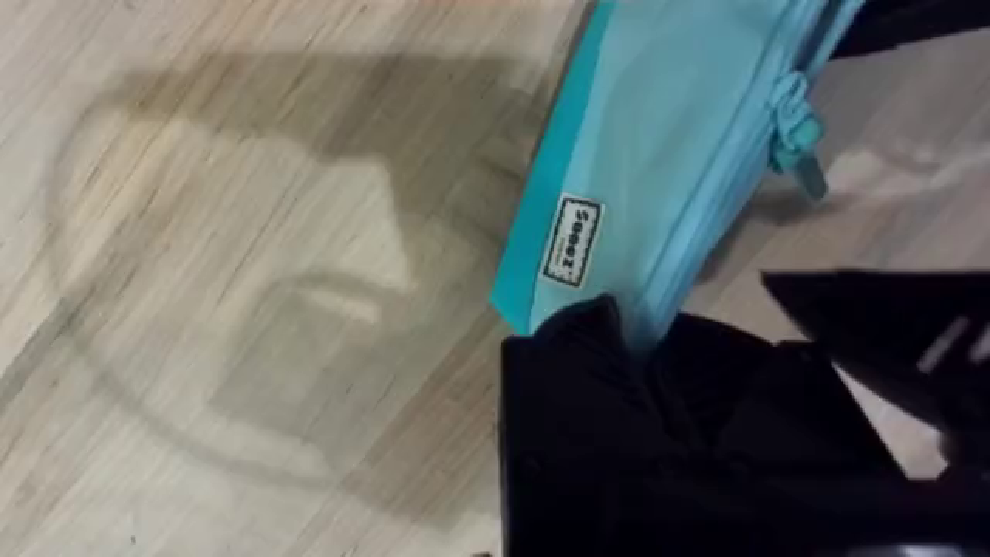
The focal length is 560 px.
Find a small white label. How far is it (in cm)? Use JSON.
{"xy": [579, 211], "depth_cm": 21.5}
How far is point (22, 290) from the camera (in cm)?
21.7
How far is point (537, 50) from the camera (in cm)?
23.8
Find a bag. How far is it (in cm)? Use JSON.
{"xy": [682, 109], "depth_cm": 17.9}
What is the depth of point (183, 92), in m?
0.214
